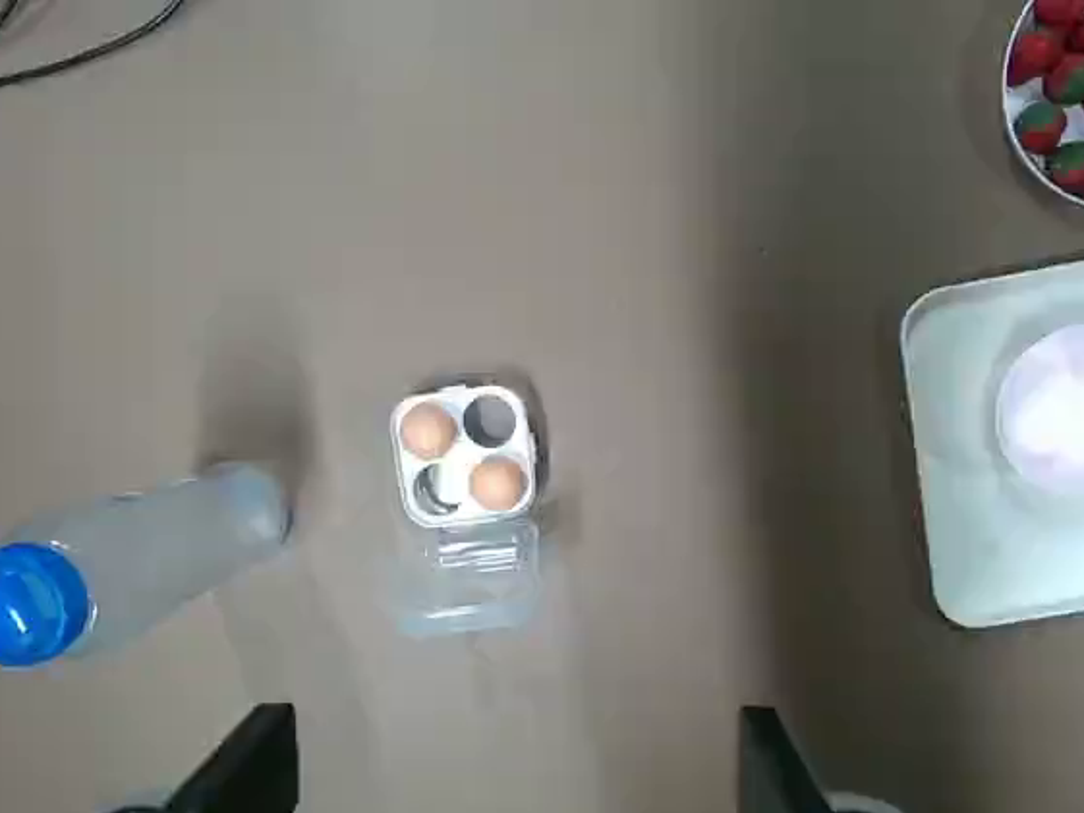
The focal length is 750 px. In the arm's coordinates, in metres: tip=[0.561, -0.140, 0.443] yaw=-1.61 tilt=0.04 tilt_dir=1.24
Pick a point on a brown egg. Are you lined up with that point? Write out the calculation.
Brown egg: pixel (427, 429)
Going straight down, the gripper lands at: (581, 473)
Error right in the image ≈ -0.113 m
Error up in the image ≈ 0.038 m
Image right, in the arm's axes = (cos(yaw), sin(yaw)) = (cos(-1.61), sin(-1.61)) = (-0.039, -0.999)
Image up, in the arm's axes = (-sin(yaw), cos(yaw)) = (0.999, -0.039)
Move = error right × image right + error up × image up = -0.113 × (-0.039, -0.999) + 0.038 × (0.999, -0.039) = (0.042, 0.111) m
Goal = tip + move = (0.561, -0.140) + (0.042, 0.111) = (0.603, -0.029) m
Distance to move = √(0.042² + 0.111²) = 0.119 m
Lined up (within 0.02 m)? 0.119 ≥ 0.02, so no
